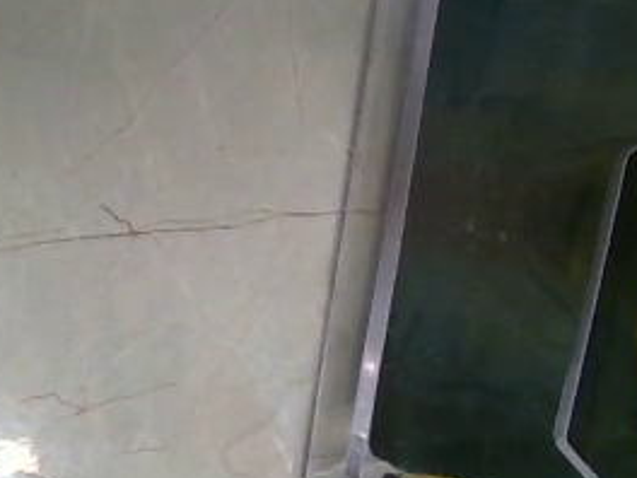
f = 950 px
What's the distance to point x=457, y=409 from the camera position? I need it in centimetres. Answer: Around 19.1 cm.
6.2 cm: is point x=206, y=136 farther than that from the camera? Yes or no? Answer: Yes
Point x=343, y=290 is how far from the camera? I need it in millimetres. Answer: 176 mm, roughly.
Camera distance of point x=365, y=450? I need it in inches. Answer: That's 7.6 in.
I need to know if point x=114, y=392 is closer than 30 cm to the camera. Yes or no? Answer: Yes
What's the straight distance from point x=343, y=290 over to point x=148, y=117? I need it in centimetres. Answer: About 5.6 cm.
